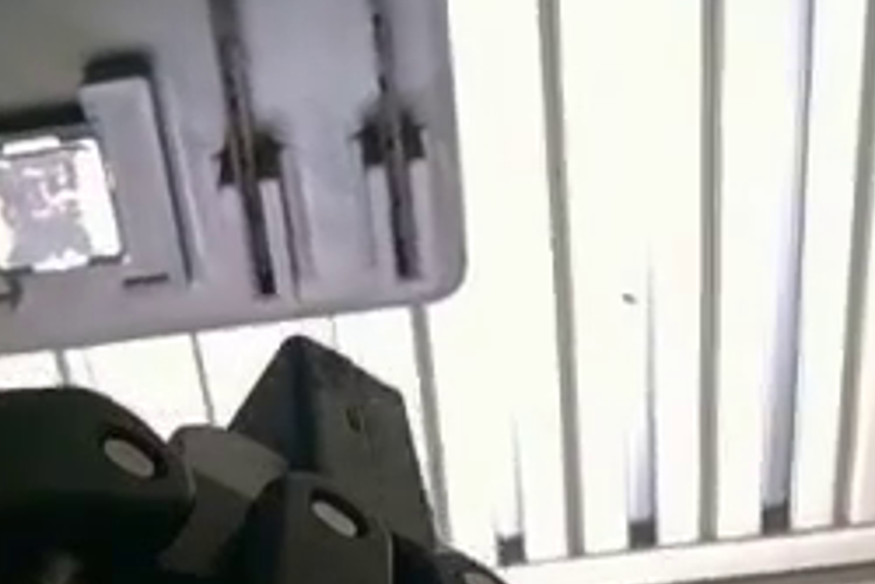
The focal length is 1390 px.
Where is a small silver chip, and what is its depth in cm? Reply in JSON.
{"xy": [43, 190], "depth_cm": 34.4}
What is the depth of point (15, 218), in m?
0.348
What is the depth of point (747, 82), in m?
0.347
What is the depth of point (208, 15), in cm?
33.1
